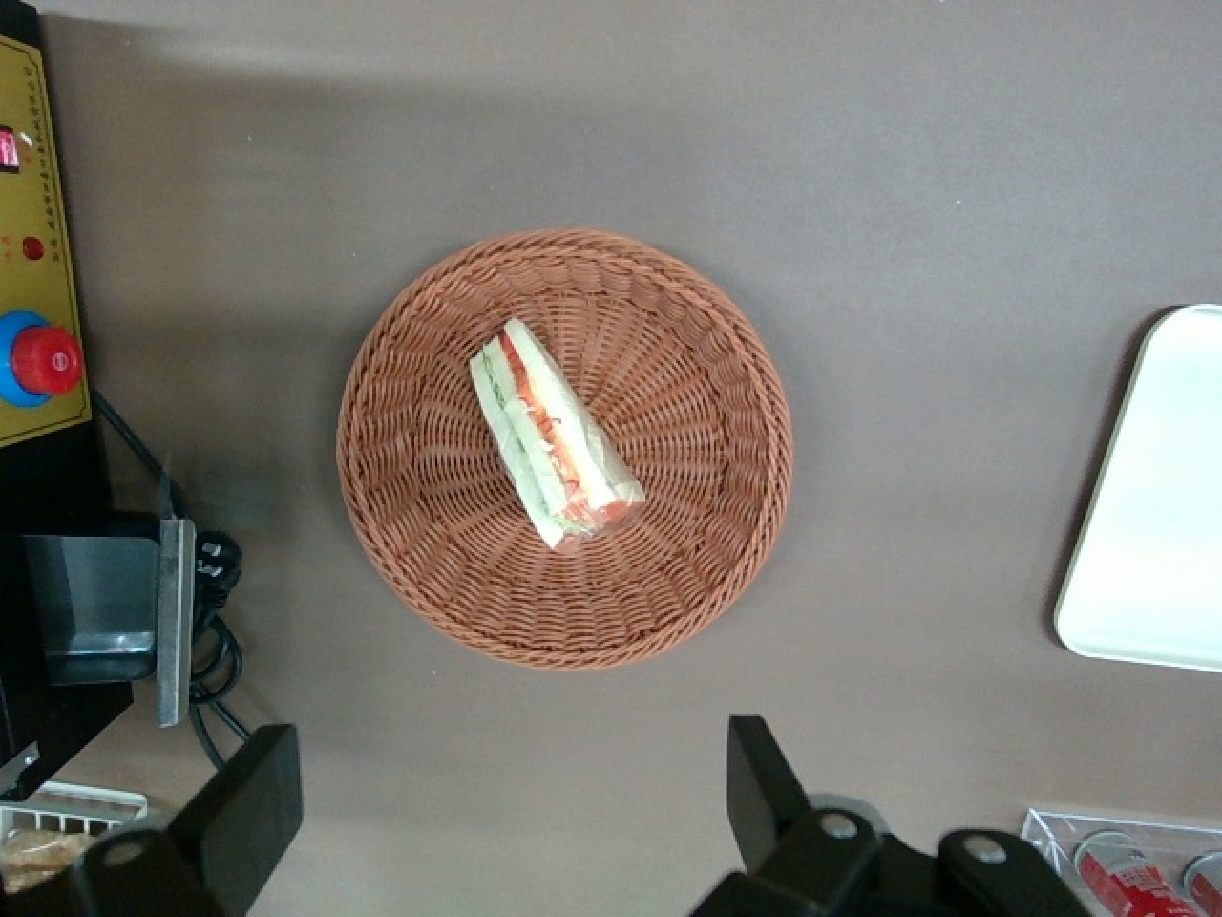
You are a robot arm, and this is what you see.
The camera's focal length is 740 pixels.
In normalised coordinates running from -1 at the right edge to +1 at the left edge, is the tray located at x=1154, y=514's horizontal coordinate negative or positive? negative
Swinging the camera right or left would put the basket located at x=384, y=495 closer to the centre of view. Which is it? left
